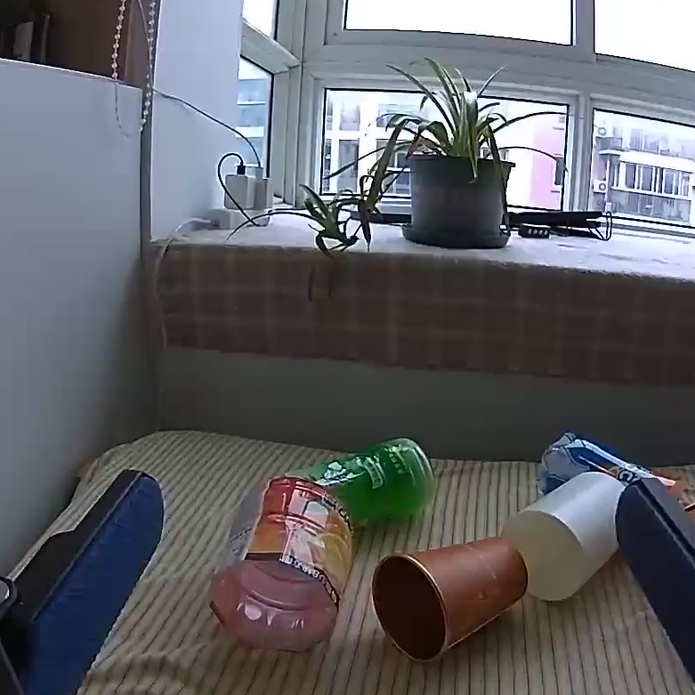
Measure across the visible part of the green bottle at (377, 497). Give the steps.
Real size ≈ 5.9 cm
Endpoints: (362, 451), (386, 523)
Apparent size = √((386 − 362)² + (523 − 451)²) = 76 px
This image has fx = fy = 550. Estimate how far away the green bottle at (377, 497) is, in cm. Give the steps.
Depth = focal length × real size / apparent size = 550 × 5.9 / 76 = 42.7 cm
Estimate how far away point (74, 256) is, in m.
0.474
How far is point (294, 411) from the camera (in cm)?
64.0
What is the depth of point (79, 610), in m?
0.070
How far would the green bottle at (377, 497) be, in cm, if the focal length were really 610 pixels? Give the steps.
Depth = focal length × real size / apparent size = 610 × 5.9 / 76 = 47.4 cm
